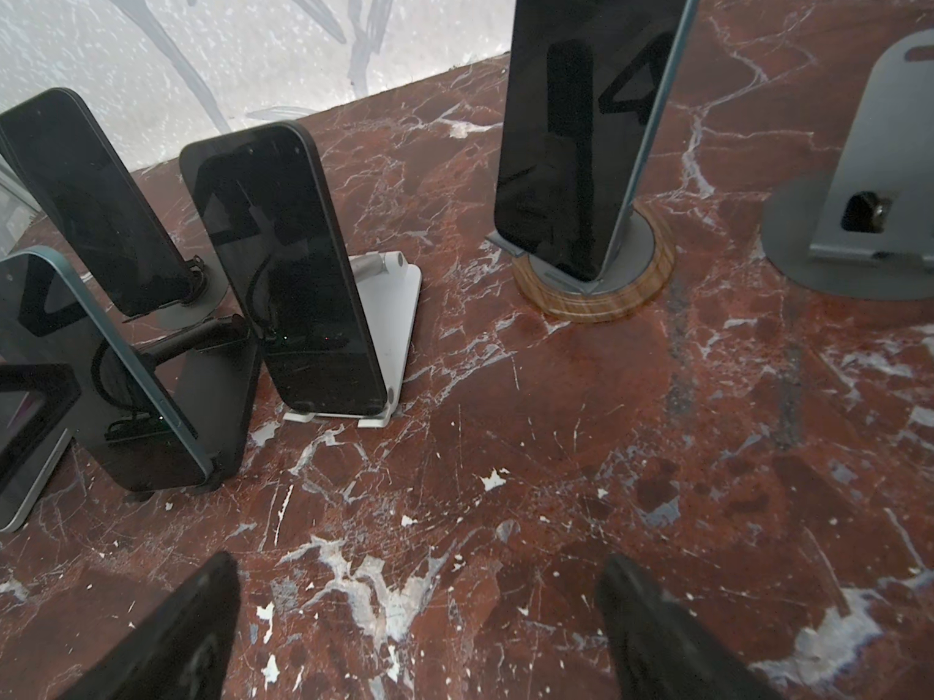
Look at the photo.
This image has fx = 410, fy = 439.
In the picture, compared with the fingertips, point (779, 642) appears lower.
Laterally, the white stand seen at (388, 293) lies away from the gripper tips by 14 mm left.
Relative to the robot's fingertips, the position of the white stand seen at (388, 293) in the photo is higher.
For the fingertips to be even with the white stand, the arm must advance 211 mm.
